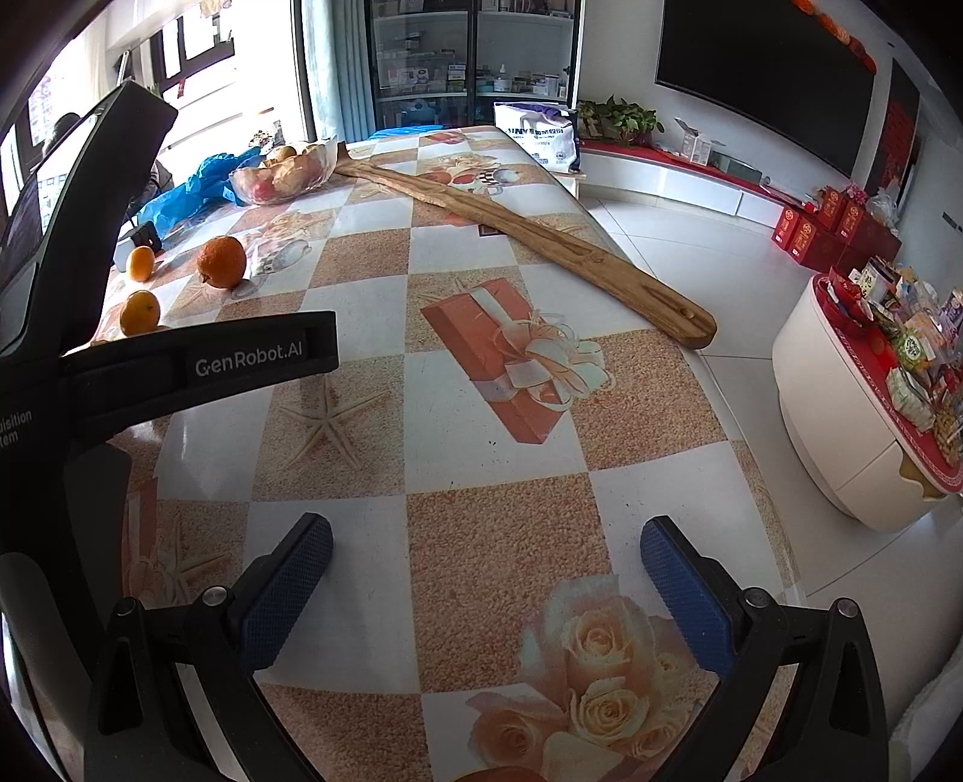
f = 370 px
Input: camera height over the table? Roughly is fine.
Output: around 0.11 metres
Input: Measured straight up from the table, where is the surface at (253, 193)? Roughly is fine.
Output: around 0.02 metres
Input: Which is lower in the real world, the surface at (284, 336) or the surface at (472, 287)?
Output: the surface at (472, 287)
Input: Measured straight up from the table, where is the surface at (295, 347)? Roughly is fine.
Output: around 0.05 metres
